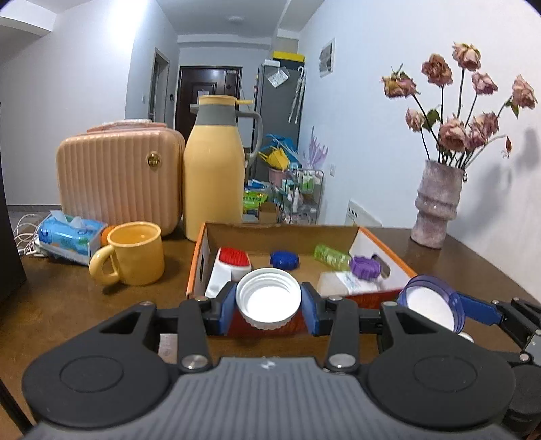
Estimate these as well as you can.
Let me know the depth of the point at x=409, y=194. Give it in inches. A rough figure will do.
41 in
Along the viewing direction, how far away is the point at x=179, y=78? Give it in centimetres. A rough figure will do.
394 cm
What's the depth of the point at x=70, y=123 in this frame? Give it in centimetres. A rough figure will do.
203 cm
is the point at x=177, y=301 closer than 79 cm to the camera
yes
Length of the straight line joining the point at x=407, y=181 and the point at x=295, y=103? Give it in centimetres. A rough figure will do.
222 cm
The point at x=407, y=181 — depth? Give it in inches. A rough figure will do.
41 in
